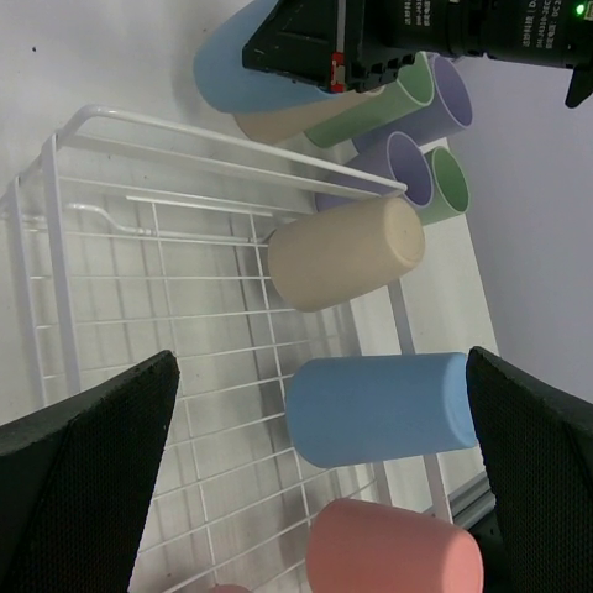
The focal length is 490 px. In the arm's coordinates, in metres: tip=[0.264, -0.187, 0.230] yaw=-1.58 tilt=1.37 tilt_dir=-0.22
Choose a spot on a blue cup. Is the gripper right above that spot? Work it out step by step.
Blue cup: pixel (356, 408)
Spot straight below the gripper: (61, 430)
Gap right in the picture ~ 0.152 m
Gap up in the picture ~ 0.019 m
Picture right, in the arm's axes = (cos(yaw), sin(yaw)) = (cos(-1.58), sin(-1.58)) = (-0.009, -1.000)
Picture up, in the arm's axes = (-sin(yaw), cos(yaw)) = (1.000, -0.009)
Move = gap right * picture right + gap up * picture up = 0.152 * (-0.009, -1.000) + 0.019 * (1.000, -0.009) = (0.018, -0.152) m
New position = tip + move = (0.264, -0.187) + (0.018, -0.152) = (0.282, -0.339) m
Length of the move = sqrt(0.018**2 + (-0.152)**2) = 0.153 m
Lined up (within 0.02 m)? 0.153 >= 0.02, so no
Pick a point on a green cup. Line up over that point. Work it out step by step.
Green cup: pixel (347, 124)
Spot straight below the gripper: (61, 430)
Gap right in the picture ~ 0.195 m
Gap up in the picture ~ 0.322 m
Picture right, in the arm's axes = (cos(yaw), sin(yaw)) = (cos(-1.58), sin(-1.58)) = (-0.009, -1.000)
Picture up, in the arm's axes = (-sin(yaw), cos(yaw)) = (1.000, -0.009)
Move = gap right * picture right + gap up * picture up = 0.195 * (-0.009, -1.000) + 0.322 * (1.000, -0.009) = (0.320, -0.198) m
New position = tip + move = (0.264, -0.187) + (0.320, -0.198) = (0.584, -0.385) m
Length of the move = sqrt(0.320**2 + (-0.198)**2) = 0.376 m
Lined up before moving (within 0.02 m)? 0.376 >= 0.02, so no
